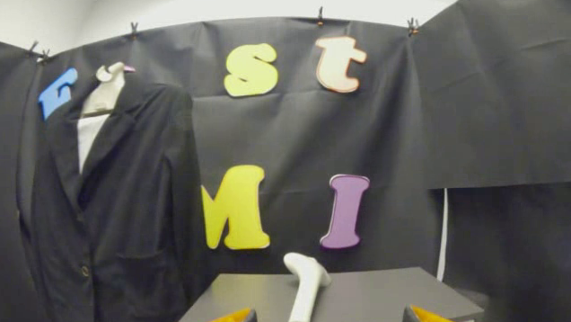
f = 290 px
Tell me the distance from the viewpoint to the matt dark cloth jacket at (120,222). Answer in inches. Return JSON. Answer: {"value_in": 18.9}
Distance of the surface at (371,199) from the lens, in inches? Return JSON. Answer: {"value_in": 40.1}
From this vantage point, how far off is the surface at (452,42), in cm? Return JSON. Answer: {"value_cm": 81.6}
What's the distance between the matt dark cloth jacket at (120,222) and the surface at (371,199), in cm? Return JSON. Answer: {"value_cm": 82.4}
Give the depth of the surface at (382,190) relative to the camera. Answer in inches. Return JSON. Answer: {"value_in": 39.8}
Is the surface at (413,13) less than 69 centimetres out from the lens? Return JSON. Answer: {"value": false}
